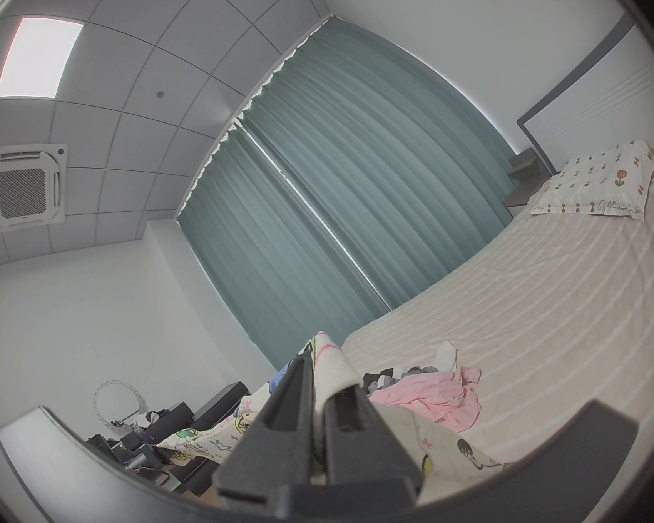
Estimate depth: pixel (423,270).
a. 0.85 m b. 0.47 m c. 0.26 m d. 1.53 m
d.
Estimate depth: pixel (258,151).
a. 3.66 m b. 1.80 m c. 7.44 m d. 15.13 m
b.
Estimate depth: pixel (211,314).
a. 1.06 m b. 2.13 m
b.
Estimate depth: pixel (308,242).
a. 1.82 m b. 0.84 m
a.
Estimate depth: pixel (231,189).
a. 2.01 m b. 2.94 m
a.
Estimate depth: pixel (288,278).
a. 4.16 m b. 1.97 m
b.
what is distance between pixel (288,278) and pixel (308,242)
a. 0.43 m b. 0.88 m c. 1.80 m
a.
